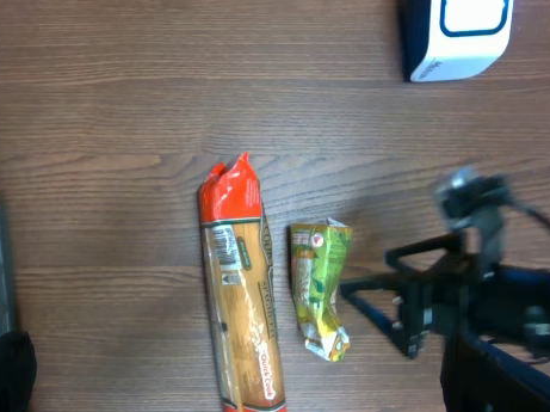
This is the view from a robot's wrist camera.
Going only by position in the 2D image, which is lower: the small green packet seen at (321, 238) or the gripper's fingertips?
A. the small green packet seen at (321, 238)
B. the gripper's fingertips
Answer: B
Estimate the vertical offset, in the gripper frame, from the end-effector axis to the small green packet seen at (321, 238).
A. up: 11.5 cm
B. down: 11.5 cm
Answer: B
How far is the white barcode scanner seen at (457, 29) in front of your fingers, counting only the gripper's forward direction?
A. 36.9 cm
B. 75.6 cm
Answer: A
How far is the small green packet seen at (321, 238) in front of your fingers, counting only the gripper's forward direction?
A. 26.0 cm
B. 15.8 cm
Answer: A
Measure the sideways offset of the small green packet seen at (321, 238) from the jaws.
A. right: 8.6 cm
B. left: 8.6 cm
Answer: A
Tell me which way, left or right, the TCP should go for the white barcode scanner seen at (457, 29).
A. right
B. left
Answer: A
